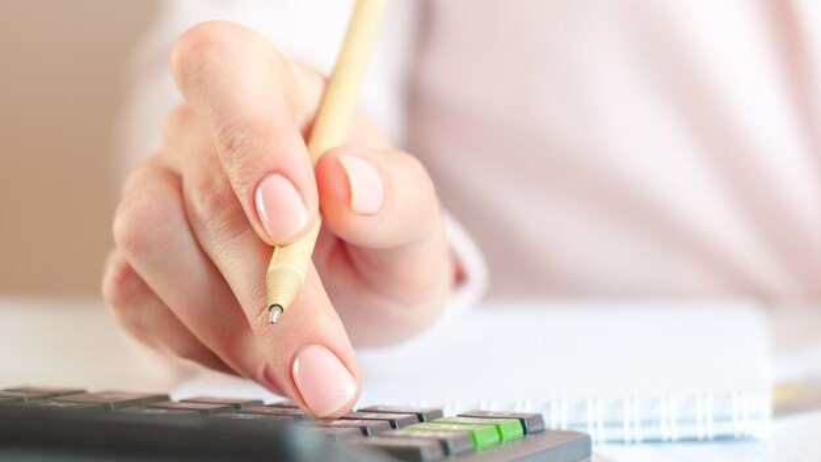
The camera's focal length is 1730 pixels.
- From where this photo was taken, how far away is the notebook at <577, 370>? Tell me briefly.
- 413 mm, roughly.
